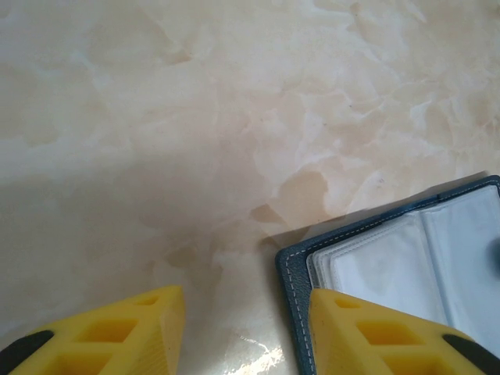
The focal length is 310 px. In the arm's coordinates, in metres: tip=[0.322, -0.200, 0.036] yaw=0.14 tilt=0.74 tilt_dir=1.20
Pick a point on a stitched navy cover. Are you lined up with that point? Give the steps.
Stitched navy cover: pixel (291, 259)
Spot straight below the gripper: (221, 291)
Offset right in the picture ≈ 0.026 m
Offset up in the picture ≈ 0.012 m
Picture right, in the arm's axes = (cos(yaw), sin(yaw)) = (cos(0.14), sin(0.14)) = (0.990, 0.140)
Picture up, in the arm's axes = (-sin(yaw), cos(yaw)) = (-0.140, 0.990)
Move = offset right × picture right + offset up × picture up = 0.026 × (0.990, 0.140) + 0.012 × (-0.140, 0.990) = (0.024, 0.016) m
Target = tip + move = (0.322, -0.200) + (0.024, 0.016) = (0.346, -0.184) m
Length of the move = √(0.024² + 0.016²) = 0.029 m
Lined up (within 0.02 m)? 0.029 ≥ 0.02, so no
